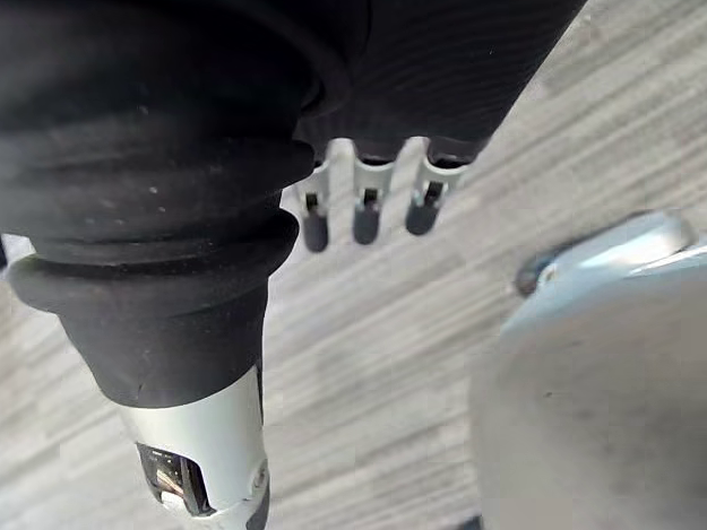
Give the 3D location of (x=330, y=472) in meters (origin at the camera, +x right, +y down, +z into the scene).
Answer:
(-0.037, 0.337, 0.537)

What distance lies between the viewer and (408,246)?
551mm

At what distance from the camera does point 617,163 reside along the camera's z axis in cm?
48.6

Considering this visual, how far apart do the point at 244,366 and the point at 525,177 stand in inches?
21.66

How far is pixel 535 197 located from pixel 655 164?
153 mm

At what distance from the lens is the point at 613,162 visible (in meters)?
0.487

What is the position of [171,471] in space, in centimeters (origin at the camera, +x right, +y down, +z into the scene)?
(-3.3, 3.8, 6.0)

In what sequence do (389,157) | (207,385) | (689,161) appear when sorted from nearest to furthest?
(207,385)
(389,157)
(689,161)

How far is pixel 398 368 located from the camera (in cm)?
52.8

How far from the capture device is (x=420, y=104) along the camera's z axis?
8.3 cm

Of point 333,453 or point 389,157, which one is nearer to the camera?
point 389,157

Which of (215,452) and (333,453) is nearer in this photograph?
(215,452)

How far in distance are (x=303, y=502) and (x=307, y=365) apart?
0.222 meters

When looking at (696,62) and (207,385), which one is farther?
(696,62)

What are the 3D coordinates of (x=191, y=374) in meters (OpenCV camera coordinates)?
(-0.029, 0.020, 0.060)

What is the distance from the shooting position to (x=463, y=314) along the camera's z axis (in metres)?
0.514

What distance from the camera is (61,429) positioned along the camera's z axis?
0.729 m

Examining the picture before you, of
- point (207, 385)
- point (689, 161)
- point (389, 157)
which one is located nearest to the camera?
point (207, 385)

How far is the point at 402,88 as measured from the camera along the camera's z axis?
2.98 inches

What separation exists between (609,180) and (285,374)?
575mm

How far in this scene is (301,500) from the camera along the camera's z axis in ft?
1.792

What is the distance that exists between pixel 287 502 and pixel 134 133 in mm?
665
